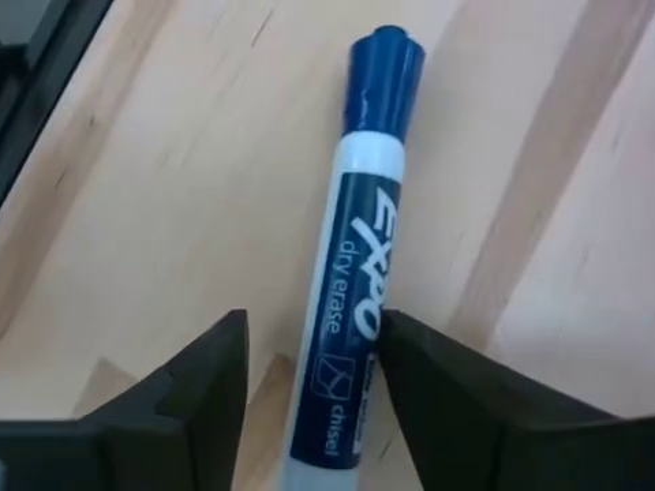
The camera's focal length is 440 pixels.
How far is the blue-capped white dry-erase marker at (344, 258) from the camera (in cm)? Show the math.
Real span: about 1.4 cm
Endpoints: (318, 254), (389, 266)
Apparent span = sqrt((389 - 318)^2 + (266 - 254)^2) = 72 px
Distance = focal length * real span / apparent span = 440 * 1.4 / 72 = 8.6 cm
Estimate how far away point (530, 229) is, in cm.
9.4
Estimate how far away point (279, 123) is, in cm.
10.8
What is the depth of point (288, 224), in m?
0.105
